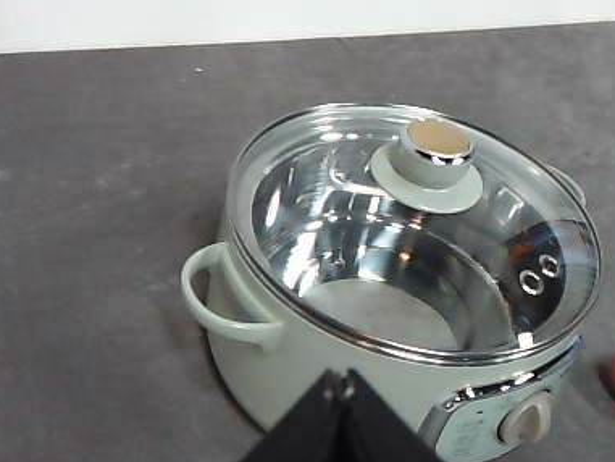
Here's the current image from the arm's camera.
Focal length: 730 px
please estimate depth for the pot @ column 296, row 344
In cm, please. 39.1 centimeters from the camera.
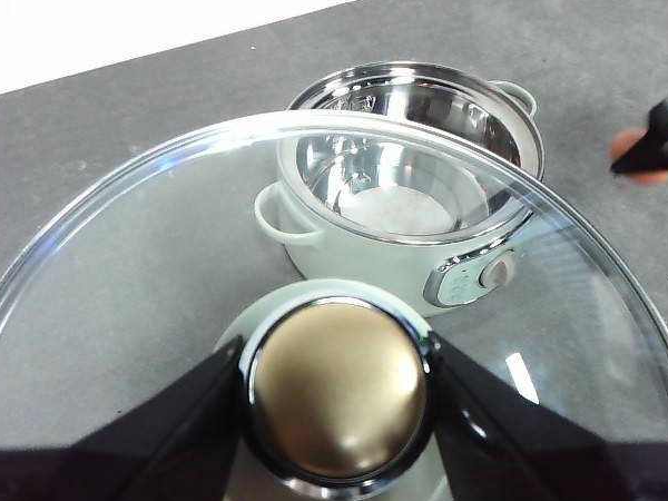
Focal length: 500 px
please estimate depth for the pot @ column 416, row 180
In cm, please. 56.7 centimeters from the camera.
